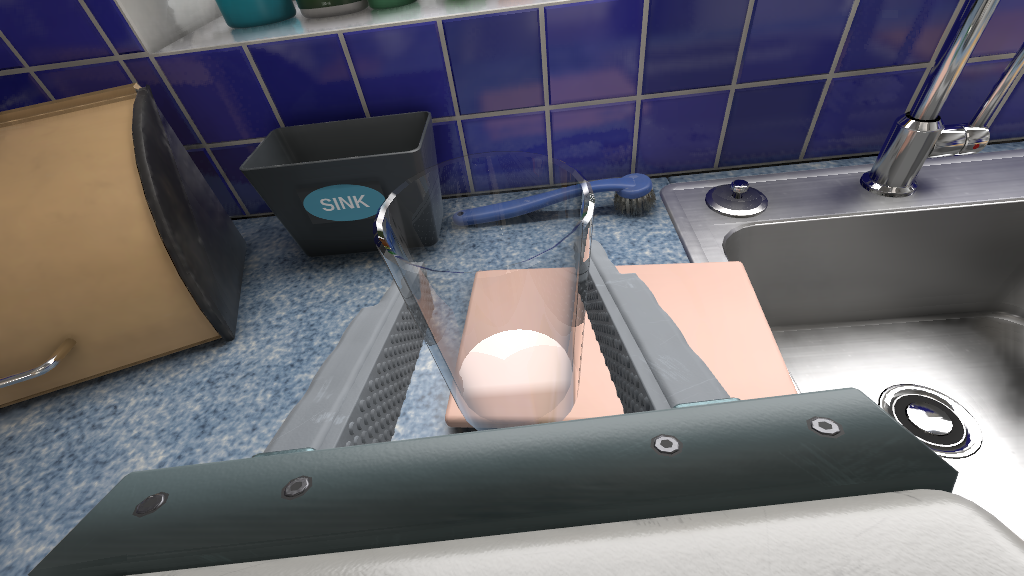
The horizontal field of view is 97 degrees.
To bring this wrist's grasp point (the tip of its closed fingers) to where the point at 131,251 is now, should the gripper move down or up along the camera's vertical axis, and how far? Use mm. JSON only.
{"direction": "up", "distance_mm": 27}

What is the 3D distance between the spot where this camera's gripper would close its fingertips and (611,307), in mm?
79

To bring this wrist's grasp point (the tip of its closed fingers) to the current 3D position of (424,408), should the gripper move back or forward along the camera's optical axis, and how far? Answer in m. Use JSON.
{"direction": "forward", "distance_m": 0.175}

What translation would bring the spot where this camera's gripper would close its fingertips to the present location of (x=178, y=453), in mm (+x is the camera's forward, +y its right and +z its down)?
(170, -274, 144)

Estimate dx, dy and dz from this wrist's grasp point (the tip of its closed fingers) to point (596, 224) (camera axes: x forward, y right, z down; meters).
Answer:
(0.333, 0.106, -0.070)

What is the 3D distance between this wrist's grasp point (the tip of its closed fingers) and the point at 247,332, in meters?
0.384

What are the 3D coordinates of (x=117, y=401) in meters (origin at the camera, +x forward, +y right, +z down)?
(0.426, -0.371, 0.107)

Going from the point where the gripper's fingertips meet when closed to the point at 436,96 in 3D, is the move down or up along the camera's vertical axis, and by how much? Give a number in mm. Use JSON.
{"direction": "up", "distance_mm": 218}

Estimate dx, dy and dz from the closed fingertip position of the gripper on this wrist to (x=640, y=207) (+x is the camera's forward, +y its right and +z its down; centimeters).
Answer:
(32.8, 15.7, -9.0)

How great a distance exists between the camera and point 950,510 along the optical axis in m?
0.054

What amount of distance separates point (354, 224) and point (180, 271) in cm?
16.9

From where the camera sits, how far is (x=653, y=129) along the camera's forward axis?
55.8 centimetres

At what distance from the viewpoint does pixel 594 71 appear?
0.511 meters

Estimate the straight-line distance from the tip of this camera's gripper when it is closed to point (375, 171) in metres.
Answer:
0.308

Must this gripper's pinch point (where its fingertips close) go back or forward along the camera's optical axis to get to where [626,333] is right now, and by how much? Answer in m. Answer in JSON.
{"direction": "back", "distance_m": 0.085}

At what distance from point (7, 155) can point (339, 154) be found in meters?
0.287

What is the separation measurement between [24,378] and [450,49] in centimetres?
49.5

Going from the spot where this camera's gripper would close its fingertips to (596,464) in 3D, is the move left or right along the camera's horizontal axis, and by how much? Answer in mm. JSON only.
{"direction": "right", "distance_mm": 17}

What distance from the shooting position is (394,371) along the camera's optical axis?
0.143 metres

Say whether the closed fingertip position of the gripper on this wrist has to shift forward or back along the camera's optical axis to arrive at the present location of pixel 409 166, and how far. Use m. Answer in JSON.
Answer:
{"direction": "forward", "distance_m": 0.249}
